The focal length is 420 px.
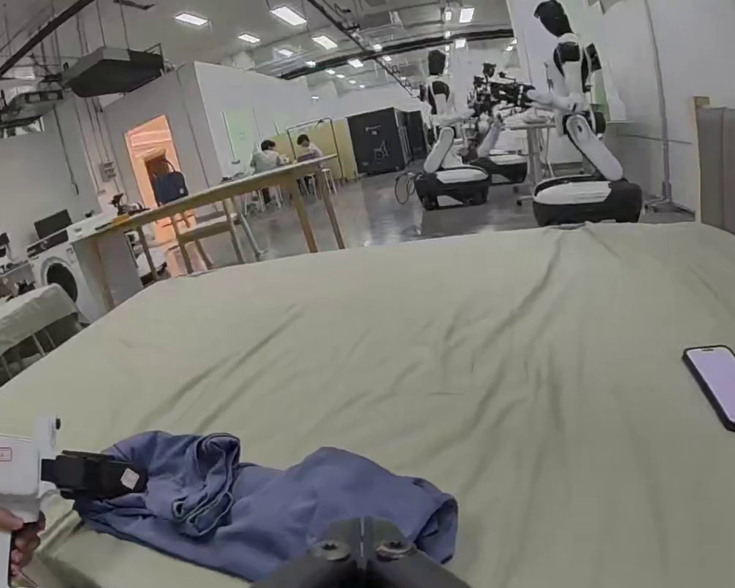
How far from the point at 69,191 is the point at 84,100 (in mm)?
1832

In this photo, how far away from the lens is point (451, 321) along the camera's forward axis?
691mm

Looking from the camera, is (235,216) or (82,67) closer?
(235,216)

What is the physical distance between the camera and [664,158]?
8.784ft

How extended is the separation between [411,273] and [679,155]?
2.915m

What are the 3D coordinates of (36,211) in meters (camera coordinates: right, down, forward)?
(-5.932, -1.699, 5.902)

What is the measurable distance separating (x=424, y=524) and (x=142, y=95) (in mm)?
8626

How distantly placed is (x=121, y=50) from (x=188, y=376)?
23.947 feet

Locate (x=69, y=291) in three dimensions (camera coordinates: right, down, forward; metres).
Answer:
(-2.185, -0.086, 2.546)

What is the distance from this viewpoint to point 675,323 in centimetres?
53.2

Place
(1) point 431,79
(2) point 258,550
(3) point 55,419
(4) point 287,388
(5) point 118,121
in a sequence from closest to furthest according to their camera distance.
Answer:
(2) point 258,550, (3) point 55,419, (4) point 287,388, (1) point 431,79, (5) point 118,121

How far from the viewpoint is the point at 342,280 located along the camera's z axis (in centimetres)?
103.6

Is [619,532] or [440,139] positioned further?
[440,139]

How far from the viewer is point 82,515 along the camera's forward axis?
0.376 m

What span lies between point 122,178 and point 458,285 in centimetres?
843.9

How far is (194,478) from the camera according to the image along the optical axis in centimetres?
40.2

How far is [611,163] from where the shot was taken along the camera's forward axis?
227.7 centimetres

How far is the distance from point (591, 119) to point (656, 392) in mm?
2450

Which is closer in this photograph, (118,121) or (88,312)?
(88,312)

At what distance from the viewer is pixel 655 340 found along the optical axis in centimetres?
50.7

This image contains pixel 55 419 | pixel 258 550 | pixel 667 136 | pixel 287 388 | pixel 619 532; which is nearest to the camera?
pixel 619 532

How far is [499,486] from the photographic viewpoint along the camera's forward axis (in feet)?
1.152

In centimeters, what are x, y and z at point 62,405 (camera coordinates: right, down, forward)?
(-64.9, 21.5, 70.2)
